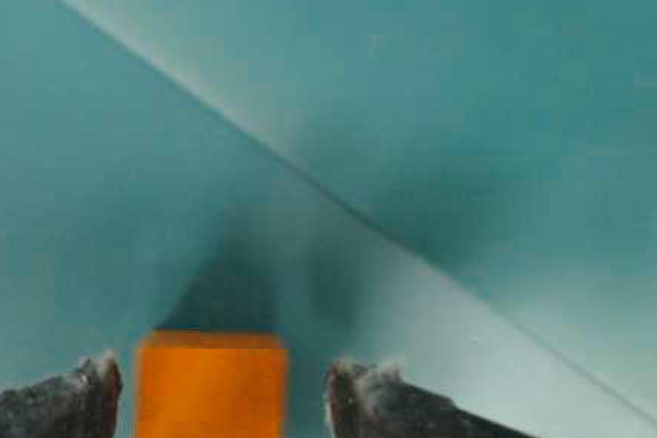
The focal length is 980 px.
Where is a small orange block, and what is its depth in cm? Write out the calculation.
Location: (212, 385)
Endpoints: (137, 410), (282, 414)
Size in the image = sqrt((282 - 137)^2 + (414 - 410)^2) = 145 px
True size: about 2.4 cm
Distance = focal length * true size / size in the image = 980 * 2.4 / 145 = 16.2 cm
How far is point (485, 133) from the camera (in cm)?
19.3
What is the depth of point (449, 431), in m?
0.116
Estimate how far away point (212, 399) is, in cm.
16.4
